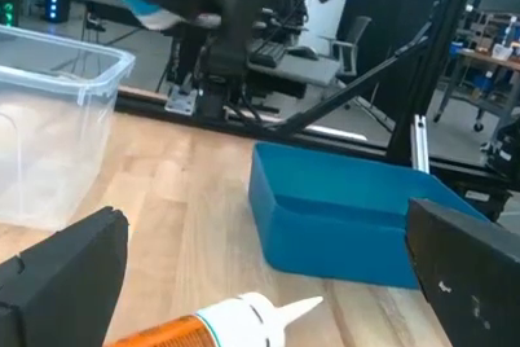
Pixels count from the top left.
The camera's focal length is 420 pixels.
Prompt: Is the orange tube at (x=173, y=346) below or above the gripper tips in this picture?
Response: below

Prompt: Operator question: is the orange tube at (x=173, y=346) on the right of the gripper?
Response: no

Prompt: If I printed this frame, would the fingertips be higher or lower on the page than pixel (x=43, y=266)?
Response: higher

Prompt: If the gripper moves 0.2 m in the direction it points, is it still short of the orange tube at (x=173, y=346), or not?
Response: no

